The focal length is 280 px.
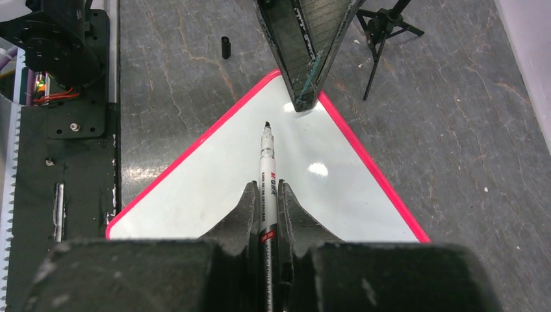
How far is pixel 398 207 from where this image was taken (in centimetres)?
19.1

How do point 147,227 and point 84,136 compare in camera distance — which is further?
point 84,136

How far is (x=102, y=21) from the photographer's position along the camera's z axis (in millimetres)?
411

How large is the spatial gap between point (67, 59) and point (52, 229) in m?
0.20

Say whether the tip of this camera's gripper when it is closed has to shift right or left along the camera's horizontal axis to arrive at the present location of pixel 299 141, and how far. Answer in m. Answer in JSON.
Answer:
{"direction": "right", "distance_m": 0.021}

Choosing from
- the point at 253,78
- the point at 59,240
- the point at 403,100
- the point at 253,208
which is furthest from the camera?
the point at 403,100

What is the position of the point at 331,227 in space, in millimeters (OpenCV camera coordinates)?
(44, 54, 212)

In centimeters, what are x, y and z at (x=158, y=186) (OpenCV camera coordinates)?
(-11.5, 3.0, 27.8)

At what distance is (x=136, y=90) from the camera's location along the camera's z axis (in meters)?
0.40

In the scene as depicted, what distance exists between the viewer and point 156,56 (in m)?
0.42

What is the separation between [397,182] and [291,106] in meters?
0.29

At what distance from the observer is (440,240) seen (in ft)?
1.38

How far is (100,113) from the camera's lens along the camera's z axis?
1.236 feet

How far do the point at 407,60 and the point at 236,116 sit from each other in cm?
39.5

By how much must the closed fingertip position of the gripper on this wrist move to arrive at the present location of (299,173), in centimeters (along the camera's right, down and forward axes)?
(2.1, -0.4, 6.6)

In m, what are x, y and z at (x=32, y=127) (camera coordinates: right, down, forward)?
(-0.317, -0.038, 0.365)

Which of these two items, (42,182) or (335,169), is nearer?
(335,169)

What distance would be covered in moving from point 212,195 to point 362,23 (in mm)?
400

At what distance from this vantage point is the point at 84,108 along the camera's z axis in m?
0.38

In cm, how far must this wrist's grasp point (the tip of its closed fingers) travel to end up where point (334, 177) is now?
7.2

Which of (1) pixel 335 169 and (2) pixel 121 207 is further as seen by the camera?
(2) pixel 121 207

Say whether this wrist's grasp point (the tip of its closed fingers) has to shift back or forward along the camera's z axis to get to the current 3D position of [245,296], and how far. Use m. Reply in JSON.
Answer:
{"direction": "back", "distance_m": 0.091}

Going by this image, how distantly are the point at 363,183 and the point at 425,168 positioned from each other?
304mm

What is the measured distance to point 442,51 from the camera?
507 millimetres

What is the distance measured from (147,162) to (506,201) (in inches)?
22.02

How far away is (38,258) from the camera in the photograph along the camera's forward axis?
33.2 cm

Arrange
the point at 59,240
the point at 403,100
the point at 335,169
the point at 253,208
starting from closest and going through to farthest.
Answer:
the point at 253,208 < the point at 335,169 < the point at 59,240 < the point at 403,100
